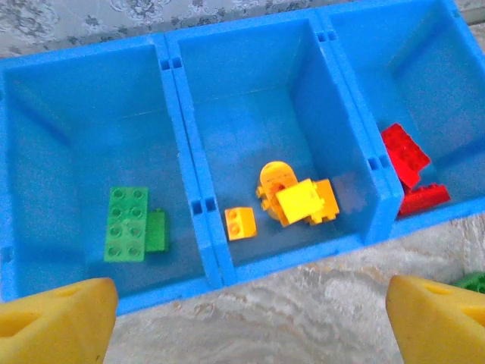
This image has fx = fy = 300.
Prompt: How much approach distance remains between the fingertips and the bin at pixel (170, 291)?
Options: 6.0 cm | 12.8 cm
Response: 12.8 cm

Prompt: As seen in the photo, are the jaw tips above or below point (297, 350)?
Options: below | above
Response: above

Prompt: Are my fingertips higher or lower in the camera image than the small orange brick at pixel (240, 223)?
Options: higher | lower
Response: lower

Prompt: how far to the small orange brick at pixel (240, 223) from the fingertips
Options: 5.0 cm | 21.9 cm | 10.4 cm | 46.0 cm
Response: 21.9 cm

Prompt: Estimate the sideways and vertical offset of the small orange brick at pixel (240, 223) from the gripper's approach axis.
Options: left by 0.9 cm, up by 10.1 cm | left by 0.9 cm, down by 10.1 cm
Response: left by 0.9 cm, down by 10.1 cm

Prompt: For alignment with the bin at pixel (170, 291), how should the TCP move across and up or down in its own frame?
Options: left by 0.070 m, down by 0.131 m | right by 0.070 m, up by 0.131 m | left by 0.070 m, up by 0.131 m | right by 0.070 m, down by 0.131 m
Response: left by 0.070 m, down by 0.131 m

